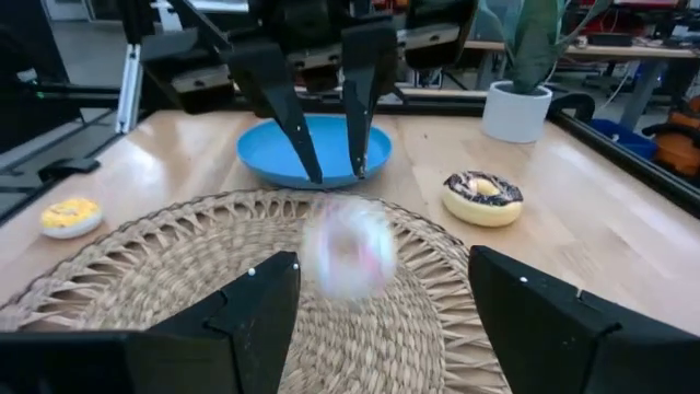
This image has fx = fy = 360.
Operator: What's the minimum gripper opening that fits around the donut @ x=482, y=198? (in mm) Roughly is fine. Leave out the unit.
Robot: 78
